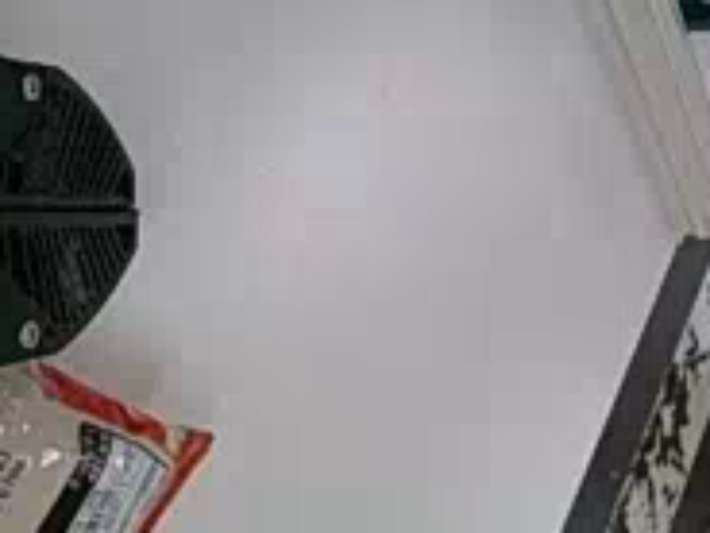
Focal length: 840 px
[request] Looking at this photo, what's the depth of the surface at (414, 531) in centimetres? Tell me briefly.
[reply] Maybe 36.2 centimetres.
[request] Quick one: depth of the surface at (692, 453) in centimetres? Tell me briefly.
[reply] 260.3 centimetres from the camera.
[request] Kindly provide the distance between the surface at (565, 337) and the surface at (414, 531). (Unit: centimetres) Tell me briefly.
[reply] Around 13.5 centimetres, point to point.
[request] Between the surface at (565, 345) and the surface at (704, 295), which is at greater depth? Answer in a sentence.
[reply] The surface at (704, 295), it's more distant.
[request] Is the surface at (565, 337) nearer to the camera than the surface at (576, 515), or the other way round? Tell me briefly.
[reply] Should be the surface at (565, 337).
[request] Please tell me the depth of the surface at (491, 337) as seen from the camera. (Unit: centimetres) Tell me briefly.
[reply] About 38.7 centimetres.
